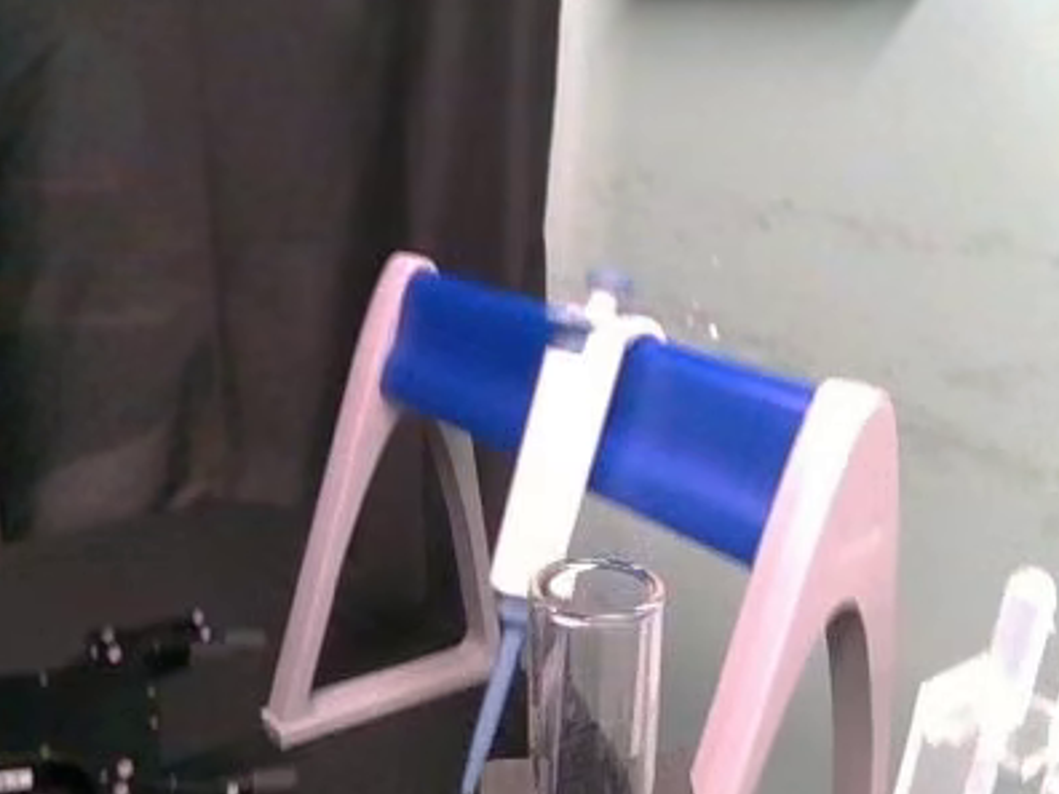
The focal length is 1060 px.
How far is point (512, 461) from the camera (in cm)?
104.8
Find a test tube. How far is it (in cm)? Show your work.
Location: (578, 637)
Opposite edges: (536, 784), (651, 784)
Size in pixels = 651 − 536 = 115 px
Actual size ≈ 1.5 cm
Depth = focal length × actual size ÷ size in pixels = 1060 × 1.5 ÷ 115 = 13.8 cm
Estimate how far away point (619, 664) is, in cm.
13.0
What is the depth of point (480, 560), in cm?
66.7
